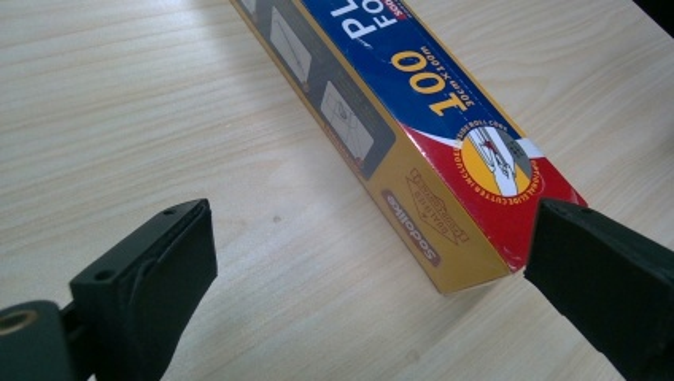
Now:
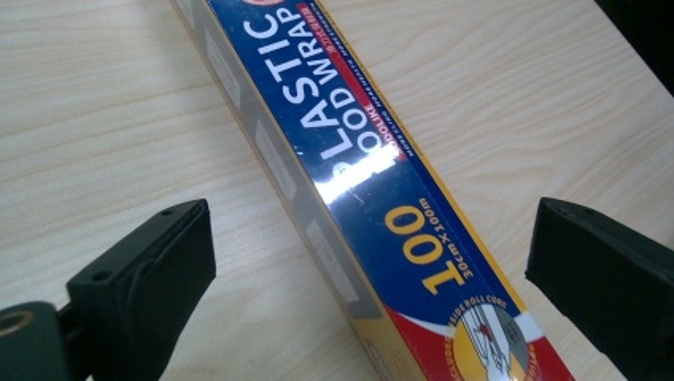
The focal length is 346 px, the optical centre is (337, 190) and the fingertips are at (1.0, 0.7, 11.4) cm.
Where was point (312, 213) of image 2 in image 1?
[326, 73]
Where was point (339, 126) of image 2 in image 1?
out of view
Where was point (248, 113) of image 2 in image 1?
[265, 7]
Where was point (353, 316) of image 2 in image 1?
[368, 176]
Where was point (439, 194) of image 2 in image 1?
[437, 45]
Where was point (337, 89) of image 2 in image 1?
out of view
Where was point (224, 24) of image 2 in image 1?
out of view
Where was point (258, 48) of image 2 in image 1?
out of view
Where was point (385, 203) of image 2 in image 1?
[390, 48]
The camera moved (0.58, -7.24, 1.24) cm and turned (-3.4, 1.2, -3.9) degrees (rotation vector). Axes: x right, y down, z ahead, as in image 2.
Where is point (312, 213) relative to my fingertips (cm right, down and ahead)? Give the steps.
Match in image 1: (326, 73)
Lens distortion: small
Without the rotation = (326, 73) rotated by (3.4, -1.2, 3.9) degrees = (327, 49)
Parallax in y = 49 - 213 = -164 px
Pixels from centre = 49 - 190 = -141 px
Depth = (focal length × move down - pixels from centre × move ahead) / parallax = (346 × (-7.24) - (-141) × 1.24) / (-164) = (-2505.04 - (-174.84)) / (-164) = -2330.2 / (-164) = 14.2 cm
Right of the camera = (x - centre x) × depth / focal length = (312 - 337) × 14.2 / 346 = -1.0 cm
Down from the camera = (y - centre y) × depth / focal length = (213 - 190) × 14.2 / 346 = 0.9 cm
From the fingertips = (right, down, depth) - fingertips = (-1.0, 0.9, 14.2) - (1.0, 0.7, 11.4) = (-2.0, 0.2, 2.8) cm
Between the fingers? no
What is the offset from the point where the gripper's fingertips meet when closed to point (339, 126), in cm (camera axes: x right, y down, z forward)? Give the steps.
Match in image 1: out of view, so can't triangulate
Estimated depth ≈ 13.6 cm
Right of the camera = (x - centre x) × depth / focal length = (339 - 337) × 13.6 / 346 = 0.1 cm
Down from the camera = (y - centre y) × depth / focal length = (126 - 190) × 13.6 / 346 = -2.5 cm
From the fingertips = (right, down, depth) - fingertips = (0.1, -2.5, 13.6) - (1.0, 0.7, 11.4) = (-0.9, -3.2, 2.2) cm
Between the fingers? no
